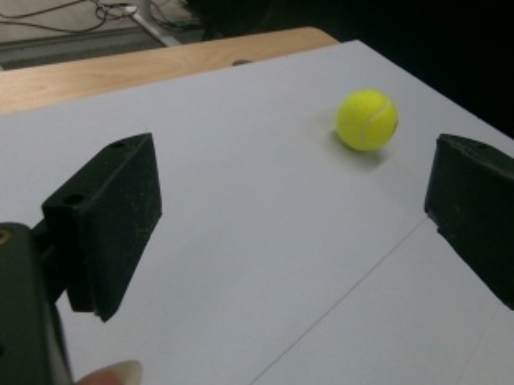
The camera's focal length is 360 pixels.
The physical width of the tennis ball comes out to 7 cm.
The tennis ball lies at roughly 37 cm from the camera.
